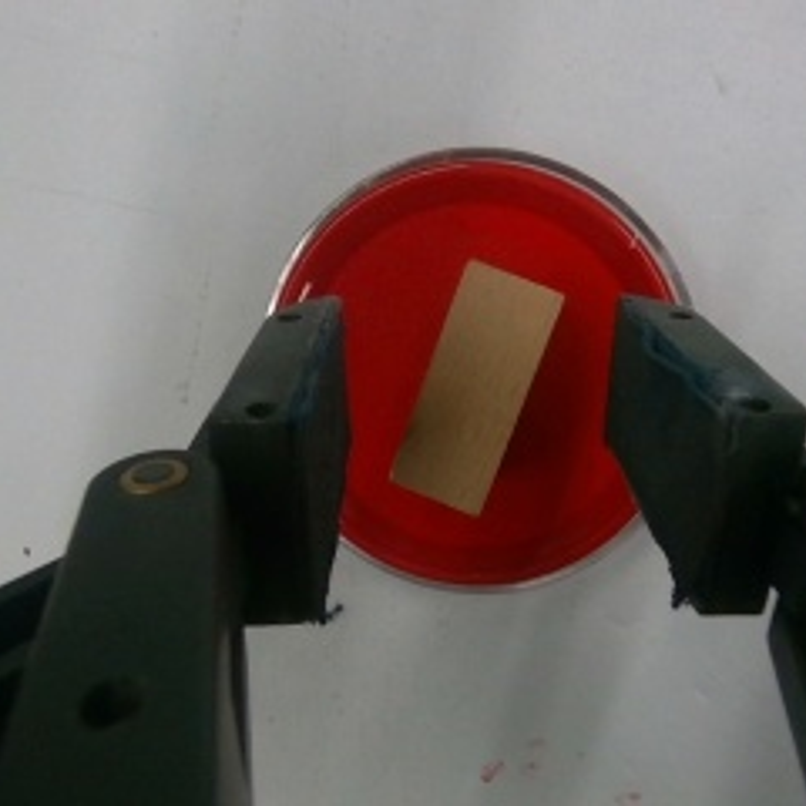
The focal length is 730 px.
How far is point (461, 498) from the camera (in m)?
0.110
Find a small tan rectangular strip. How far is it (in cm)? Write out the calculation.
Pixel: (478, 384)
Edge pixels: (432, 497), (516, 278)
Size in pixels = sqrt((516 - 432)**2 + (497 - 278)**2) = 235 px
True size ~ 3.5 cm
Distance from the camera = focal length * true size / size in pixels = 730 * 3.5 / 235 = 10.9 cm
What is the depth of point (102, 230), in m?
0.154
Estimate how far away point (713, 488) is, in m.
0.078
